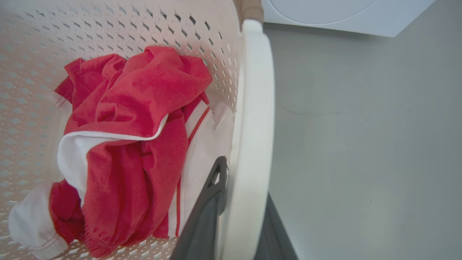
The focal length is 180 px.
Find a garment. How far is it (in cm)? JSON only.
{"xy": [135, 96], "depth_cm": 14.0}
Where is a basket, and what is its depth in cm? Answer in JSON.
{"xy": [55, 31], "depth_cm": 16.4}
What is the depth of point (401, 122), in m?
0.200
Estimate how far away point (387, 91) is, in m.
0.207
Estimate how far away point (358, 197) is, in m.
0.198
